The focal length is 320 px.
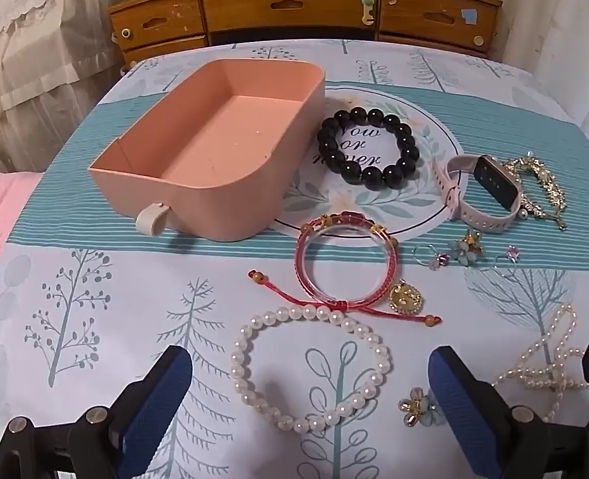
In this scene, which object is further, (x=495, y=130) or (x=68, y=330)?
(x=495, y=130)

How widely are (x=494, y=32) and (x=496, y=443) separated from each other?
1.01 m

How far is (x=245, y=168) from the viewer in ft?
0.79

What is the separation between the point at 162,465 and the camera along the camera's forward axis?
4.86 inches

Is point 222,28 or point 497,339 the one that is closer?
point 497,339

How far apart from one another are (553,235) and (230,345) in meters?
0.24

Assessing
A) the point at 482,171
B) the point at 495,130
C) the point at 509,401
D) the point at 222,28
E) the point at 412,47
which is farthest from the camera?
the point at 222,28

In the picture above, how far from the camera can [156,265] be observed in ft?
0.64

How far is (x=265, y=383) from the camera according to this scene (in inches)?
5.87

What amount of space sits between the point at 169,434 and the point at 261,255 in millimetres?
118

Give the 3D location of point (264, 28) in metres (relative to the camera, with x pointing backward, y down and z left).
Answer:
(-0.772, -0.611, 0.095)

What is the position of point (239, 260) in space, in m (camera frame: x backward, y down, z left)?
(-0.193, 0.013, 0.034)

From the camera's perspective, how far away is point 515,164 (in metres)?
0.22

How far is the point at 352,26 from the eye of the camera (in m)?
0.73

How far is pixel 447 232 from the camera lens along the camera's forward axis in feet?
0.64

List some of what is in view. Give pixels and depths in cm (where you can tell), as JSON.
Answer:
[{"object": "pink box", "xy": [216, 148], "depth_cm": 25.9}, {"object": "pearl bracelet", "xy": [311, 368]}]

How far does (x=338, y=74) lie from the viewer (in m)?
0.33

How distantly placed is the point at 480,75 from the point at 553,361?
15.05 inches
